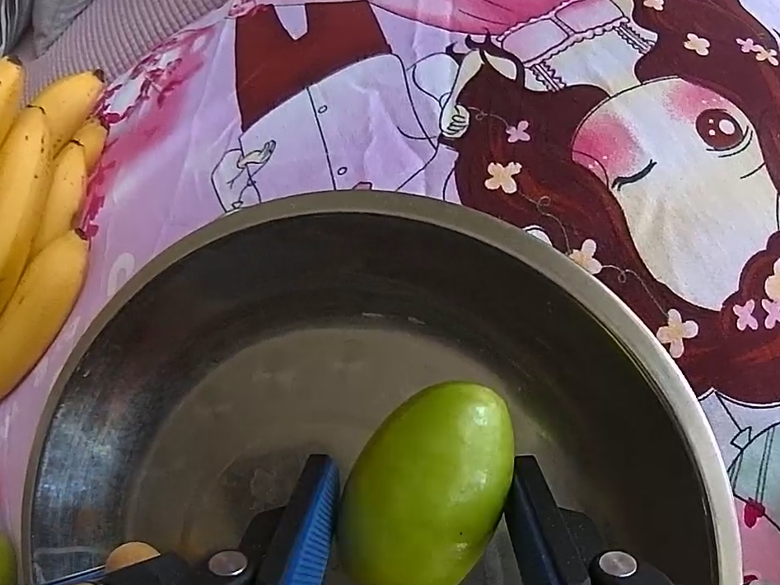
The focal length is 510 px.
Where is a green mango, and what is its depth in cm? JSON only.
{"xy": [427, 492], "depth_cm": 10.2}
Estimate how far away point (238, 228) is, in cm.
15.4
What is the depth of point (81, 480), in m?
0.160
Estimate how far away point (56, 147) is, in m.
0.214
